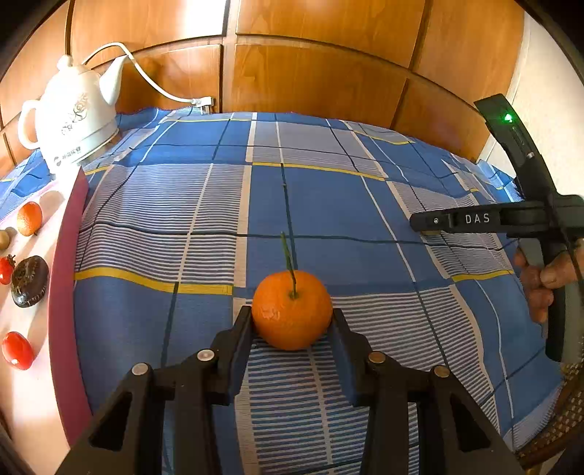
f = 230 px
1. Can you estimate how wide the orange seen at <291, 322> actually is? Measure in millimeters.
39 millimeters
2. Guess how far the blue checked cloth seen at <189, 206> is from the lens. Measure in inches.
6.9 inches
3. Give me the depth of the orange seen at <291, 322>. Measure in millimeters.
99 millimeters
